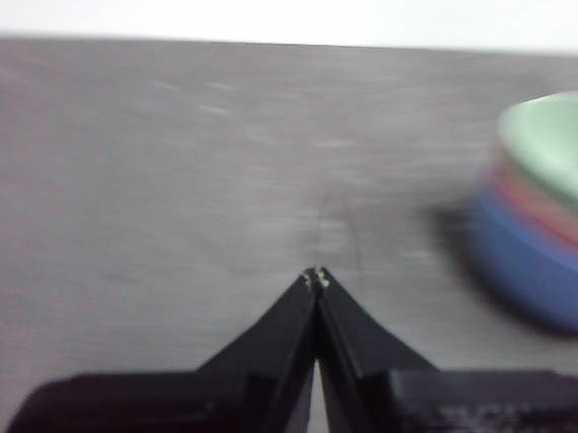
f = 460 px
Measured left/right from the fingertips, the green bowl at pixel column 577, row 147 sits 19.5 centimeters to the right.
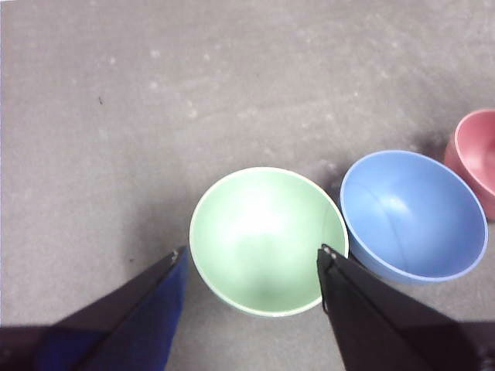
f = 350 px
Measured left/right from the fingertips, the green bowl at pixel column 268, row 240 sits 1.8 centimeters to the right.
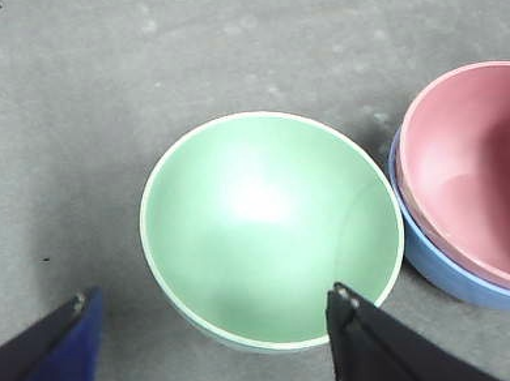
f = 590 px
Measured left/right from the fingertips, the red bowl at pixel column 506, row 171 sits 20.6 centimeters to the right.
